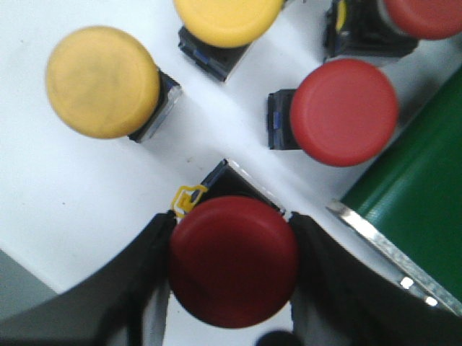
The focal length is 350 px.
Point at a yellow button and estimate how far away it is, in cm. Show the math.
Position in the image: (103, 82)
Opposite edges: (46, 82), (159, 82)
Apparent span = 159 - 46 = 113 px
Actual span ≈ 3.8 cm
Depth = focal length · actual span / apparent span = 350 · 3.8 / 113 = 11.8 cm
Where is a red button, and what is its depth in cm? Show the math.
Position in the image: (234, 249)
Opposite edges: (233, 196), (233, 327)
Apparent span = 327 - 196 = 131 px
Actual span ≈ 3.8 cm
Depth = focal length · actual span / apparent span = 350 · 3.8 / 131 = 10.2 cm
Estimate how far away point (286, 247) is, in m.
0.104
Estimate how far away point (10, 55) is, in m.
0.192
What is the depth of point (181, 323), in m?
0.206
